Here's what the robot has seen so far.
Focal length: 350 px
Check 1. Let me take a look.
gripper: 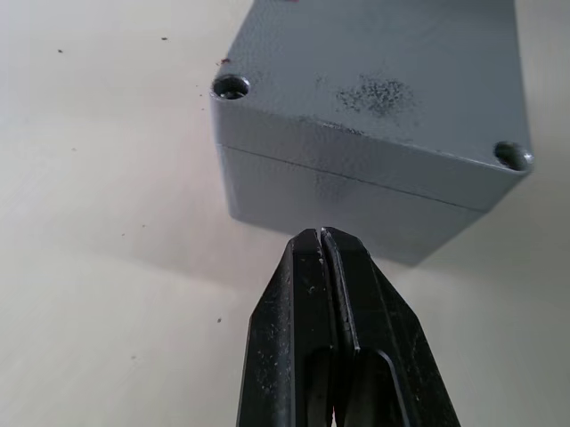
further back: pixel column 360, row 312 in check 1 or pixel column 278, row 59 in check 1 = pixel column 278, row 59 in check 1
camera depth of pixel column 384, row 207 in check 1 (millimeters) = 97
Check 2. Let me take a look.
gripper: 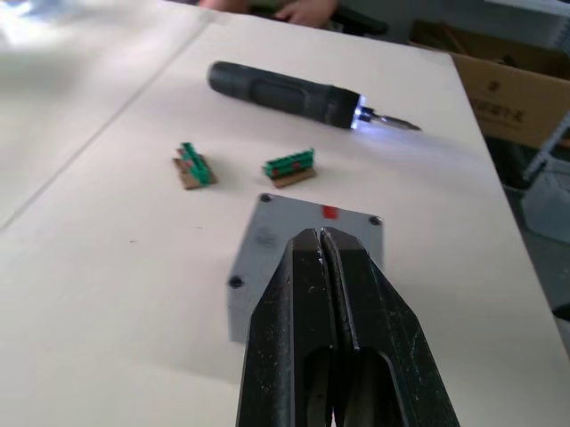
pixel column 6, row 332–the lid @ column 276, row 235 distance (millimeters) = 165
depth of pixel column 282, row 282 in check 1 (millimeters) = 73
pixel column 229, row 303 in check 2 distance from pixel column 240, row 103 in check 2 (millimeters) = 281
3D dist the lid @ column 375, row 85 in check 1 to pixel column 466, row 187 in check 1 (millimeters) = 33
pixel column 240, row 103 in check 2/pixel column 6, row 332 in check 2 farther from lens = pixel column 240, row 103 in check 2
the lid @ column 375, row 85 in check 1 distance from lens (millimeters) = 84
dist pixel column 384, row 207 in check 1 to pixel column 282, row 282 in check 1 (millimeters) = 40
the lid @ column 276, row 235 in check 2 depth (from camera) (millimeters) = 198
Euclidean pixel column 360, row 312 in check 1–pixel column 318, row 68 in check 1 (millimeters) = 59
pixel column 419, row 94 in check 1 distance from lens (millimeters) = 84
